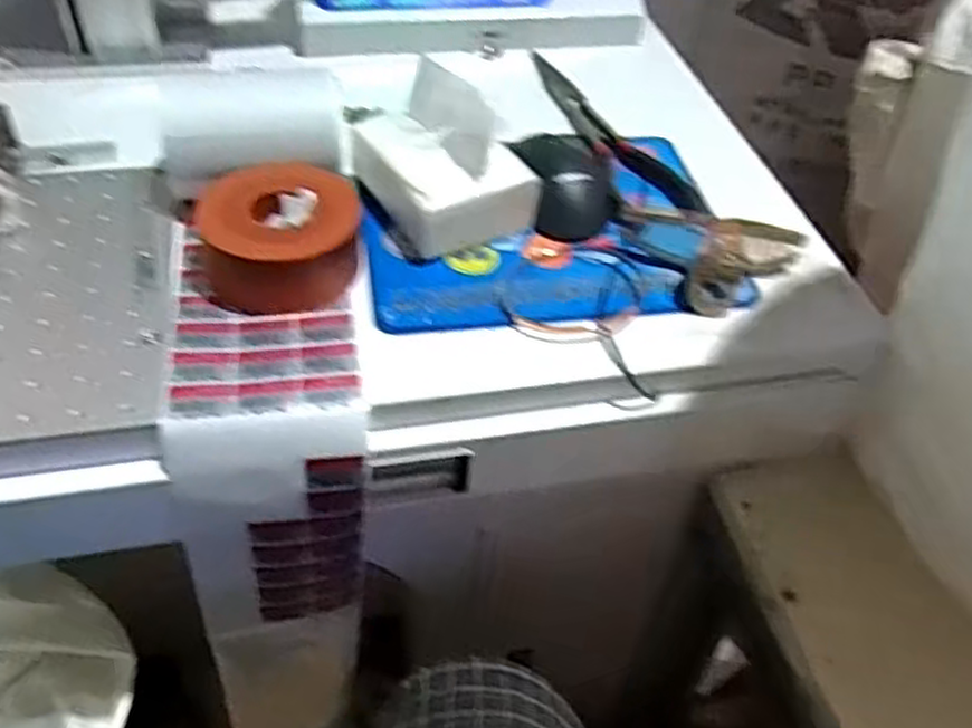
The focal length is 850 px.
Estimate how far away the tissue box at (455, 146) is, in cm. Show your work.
Edges: (419, 59), (532, 226)
Actual size ≈ 14.1 cm
Size in the image = √((532 − 419)² + (226 − 59)²) = 202 px
Distance from the camera = focal length × actual size / size in the image = 850 × 14.1 / 202 = 59.3 cm
